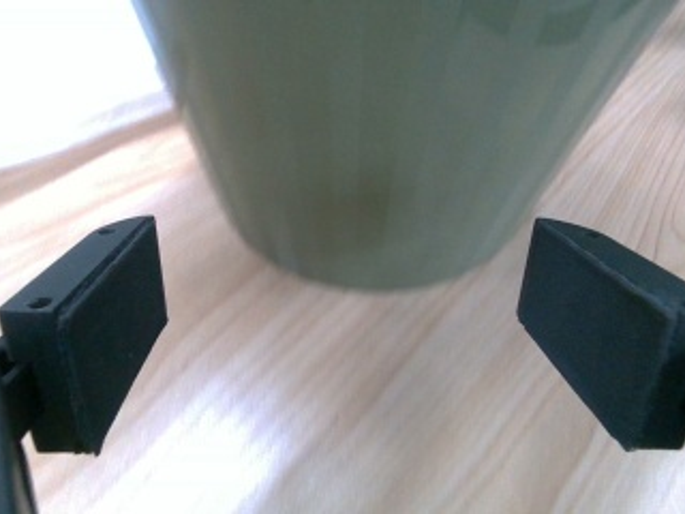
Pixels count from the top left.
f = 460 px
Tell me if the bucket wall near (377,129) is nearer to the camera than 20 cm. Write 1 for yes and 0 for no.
1

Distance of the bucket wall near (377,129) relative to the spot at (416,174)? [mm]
22 mm.

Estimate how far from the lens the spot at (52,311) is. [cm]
6.3 cm.

